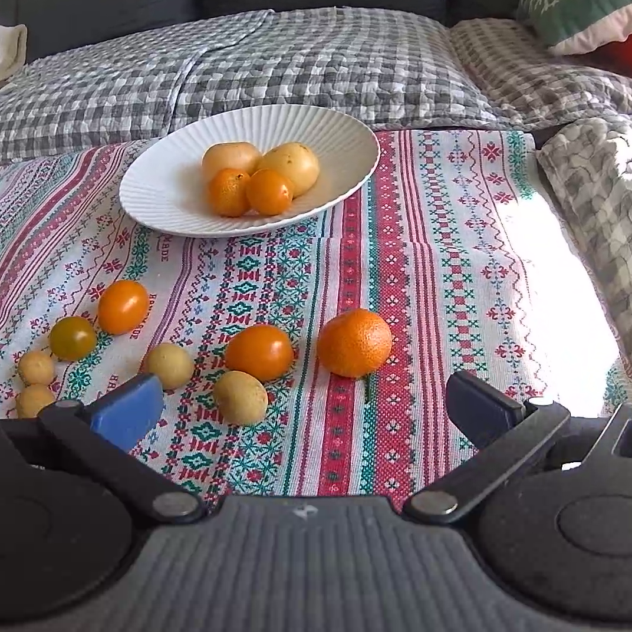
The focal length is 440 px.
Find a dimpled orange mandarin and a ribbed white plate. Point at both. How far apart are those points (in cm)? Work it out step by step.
Dimpled orange mandarin: at (355, 341), depth ≈ 21.1 cm
Ribbed white plate: at (166, 191), depth ≈ 35.1 cm
Gap in the image plane ≈ 17.2 cm
Depth gap = 35.1 − 21.1 = 14.0 cm
Straight-line distance = √(gap in the image plane² + depth gap²) = √(17.2² + 14.0²) = 22.2 cm
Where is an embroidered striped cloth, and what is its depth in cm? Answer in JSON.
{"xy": [425, 239], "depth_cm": 30.1}
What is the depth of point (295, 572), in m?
0.041
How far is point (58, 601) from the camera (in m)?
0.031
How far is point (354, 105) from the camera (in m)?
0.420
